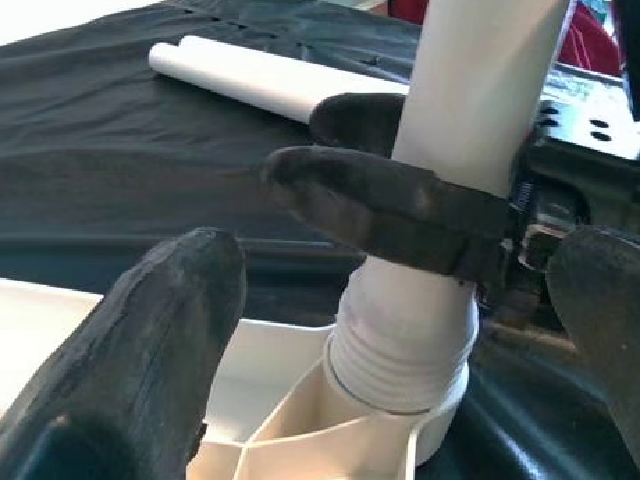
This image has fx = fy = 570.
### How much extra distance from the camera does the surface at x=113, y=39 have compared with the surface at x=395, y=267?
0.330 metres

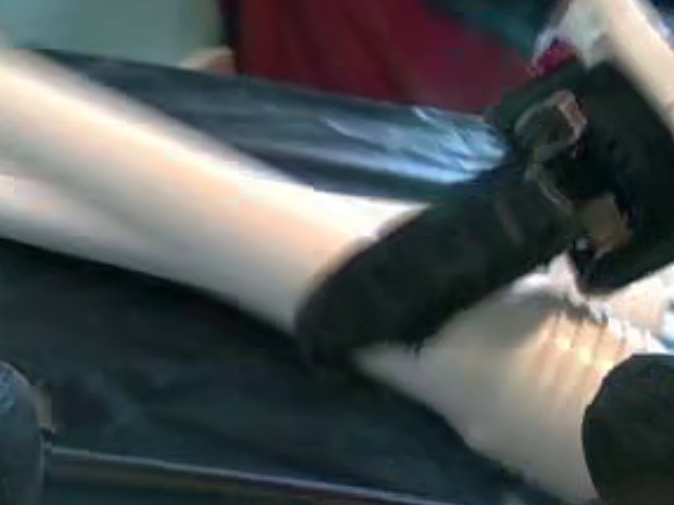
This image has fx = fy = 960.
### How much extra distance from the camera does the surface at x=342, y=99 have compared with the surface at x=544, y=251?
0.451 metres

